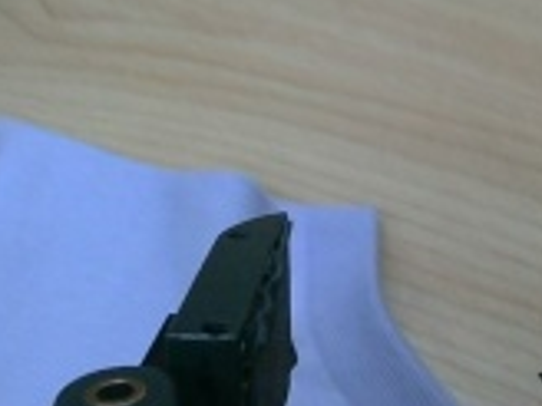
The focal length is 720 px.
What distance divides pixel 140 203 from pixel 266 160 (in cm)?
3.4

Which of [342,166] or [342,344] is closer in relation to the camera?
[342,344]

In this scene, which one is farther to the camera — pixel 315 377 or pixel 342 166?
pixel 342 166

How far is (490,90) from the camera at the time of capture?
0.20 metres

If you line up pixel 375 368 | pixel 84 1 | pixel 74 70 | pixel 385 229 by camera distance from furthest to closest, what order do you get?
1. pixel 84 1
2. pixel 74 70
3. pixel 385 229
4. pixel 375 368

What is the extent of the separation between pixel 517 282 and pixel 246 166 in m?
0.08

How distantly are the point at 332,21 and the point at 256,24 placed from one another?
0.02 meters

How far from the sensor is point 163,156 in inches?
7.89

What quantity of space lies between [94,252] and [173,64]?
0.228 feet

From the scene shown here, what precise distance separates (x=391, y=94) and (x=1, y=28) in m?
0.13

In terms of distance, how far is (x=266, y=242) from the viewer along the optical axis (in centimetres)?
9.5

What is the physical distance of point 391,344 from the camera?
0.498ft

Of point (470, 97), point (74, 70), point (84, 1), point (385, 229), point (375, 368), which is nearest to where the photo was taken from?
point (375, 368)

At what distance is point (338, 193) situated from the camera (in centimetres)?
18.4

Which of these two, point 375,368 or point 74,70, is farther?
point 74,70

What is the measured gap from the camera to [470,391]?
0.480ft

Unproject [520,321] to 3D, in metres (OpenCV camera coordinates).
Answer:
(0.056, 0.026, 0.154)

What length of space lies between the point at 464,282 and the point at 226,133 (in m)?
0.08

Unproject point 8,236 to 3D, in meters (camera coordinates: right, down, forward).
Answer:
(-0.065, 0.008, 0.189)

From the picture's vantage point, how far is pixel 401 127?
195 millimetres

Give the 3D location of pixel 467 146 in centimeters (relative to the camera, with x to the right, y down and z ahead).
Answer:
(5.2, -1.5, 18.7)

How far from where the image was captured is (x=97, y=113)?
0.704 ft

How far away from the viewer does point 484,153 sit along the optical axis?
0.18 meters
